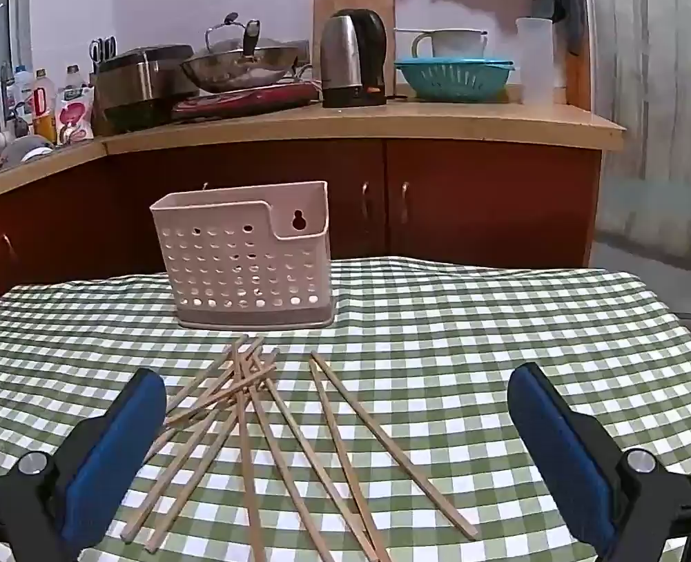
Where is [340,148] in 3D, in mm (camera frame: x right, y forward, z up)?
(-8, 722, 232)

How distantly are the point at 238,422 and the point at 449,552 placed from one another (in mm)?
196

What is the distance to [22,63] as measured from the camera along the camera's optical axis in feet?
3.52

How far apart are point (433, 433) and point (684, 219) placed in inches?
59.70

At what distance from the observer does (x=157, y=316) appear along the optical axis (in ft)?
1.62

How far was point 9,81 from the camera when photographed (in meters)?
0.91

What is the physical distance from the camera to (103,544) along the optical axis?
0.697 ft

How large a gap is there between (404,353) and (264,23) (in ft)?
4.08

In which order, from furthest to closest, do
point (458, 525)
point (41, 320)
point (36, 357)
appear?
1. point (41, 320)
2. point (36, 357)
3. point (458, 525)

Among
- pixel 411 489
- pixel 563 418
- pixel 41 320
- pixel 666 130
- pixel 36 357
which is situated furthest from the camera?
pixel 666 130

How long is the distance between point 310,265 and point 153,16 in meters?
1.51

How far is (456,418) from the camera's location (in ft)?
1.05

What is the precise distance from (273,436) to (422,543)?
13.9cm

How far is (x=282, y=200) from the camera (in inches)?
17.75

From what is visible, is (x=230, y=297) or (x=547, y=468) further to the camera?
(x=230, y=297)

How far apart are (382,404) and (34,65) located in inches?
63.83

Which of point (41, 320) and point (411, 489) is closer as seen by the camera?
point (411, 489)

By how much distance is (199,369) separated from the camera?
1.301ft

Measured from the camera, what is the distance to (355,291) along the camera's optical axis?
1.721 feet

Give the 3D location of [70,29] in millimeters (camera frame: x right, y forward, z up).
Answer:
(-1070, 1165, 960)

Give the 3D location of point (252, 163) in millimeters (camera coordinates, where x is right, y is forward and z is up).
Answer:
(-183, 799, 229)

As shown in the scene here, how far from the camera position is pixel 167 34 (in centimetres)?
130.8

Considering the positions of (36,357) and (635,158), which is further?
(635,158)
